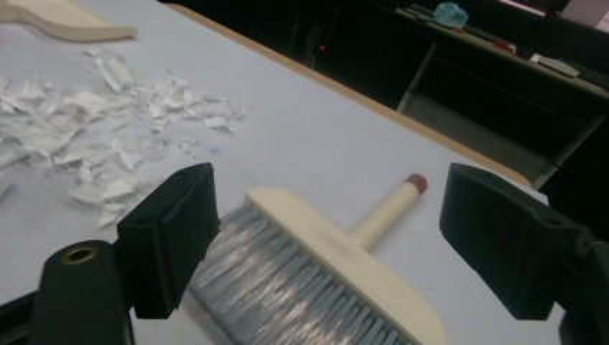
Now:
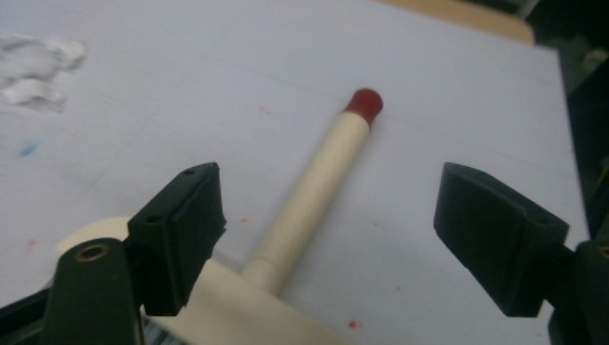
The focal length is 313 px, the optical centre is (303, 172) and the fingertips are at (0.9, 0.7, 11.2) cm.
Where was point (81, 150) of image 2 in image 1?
[243, 159]
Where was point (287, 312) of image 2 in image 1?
[374, 260]
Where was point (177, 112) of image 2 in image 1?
[298, 157]
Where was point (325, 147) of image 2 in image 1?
[391, 197]
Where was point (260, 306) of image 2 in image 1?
[358, 252]
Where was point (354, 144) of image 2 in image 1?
[409, 200]
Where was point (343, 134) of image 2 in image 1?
[403, 193]
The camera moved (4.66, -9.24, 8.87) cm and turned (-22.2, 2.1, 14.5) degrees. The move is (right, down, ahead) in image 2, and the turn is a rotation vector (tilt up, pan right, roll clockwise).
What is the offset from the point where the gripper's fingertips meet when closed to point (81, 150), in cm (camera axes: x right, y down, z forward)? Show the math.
Same point in image 1: (243, 159)
Lens distortion: small
With the camera's turn undone = (243, 159) rotated by (22.2, -2.1, -14.5) degrees = (207, 49)
Disparity in x = 207 − 81 = 126 px
Pixels from centre = 207 − 303 = -96 px
Depth = (focal length × move right − pixels from centre × move ahead) / disparity = (313 × 4.66 − (-96) × 8.87) / 126 = (1458.58 − (-851.52)) / 126 = 2310.1 / 126 = 18.3 cm
Right of the camera ≈ -13.2 cm
Down from the camera ≈ -1.3 cm
From the fingertips = (right, down, depth) − fingertips = (-13.2, -1.3, 18.3) − (0.9, 0.7, 11.2) = (-14.1, -2.0, 7.1) cm
Between the fingers? no
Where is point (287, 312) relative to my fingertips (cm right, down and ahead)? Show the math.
Same point in image 1: (374, 260)
Lens distortion: small
With the camera's turn undone = (374, 260) rotated by (22.2, -2.1, -14.5) degrees = (365, 119)
Disparity in y = 119 − 312 = -193 px
Pixels from centre = 119 − 172 = -53 px
Depth = (focal length × move down − pixels from centre × move ahead) / disparity = (313 × (-9.24) − (-53) × 8.87) / (-193) = (-2892.12 − (-470.11)) / (-193) = -2422.01 / (-193) = 12.5 cm
Right of the camera = (x − centre x) × depth / focal length = (287 − 303) × 12.5 / 313 = -0.6 cm
Down from the camera = (y − centre y) × depth / focal length = (312 − 172) × 12.5 / 313 = 5.6 cm
From the fingertips = (right, down, depth) − fingertips = (-0.6, 5.6, 12.5) − (0.9, 0.7, 11.2) = (-1.5, 4.9, 1.3) cm
Between the fingers? no
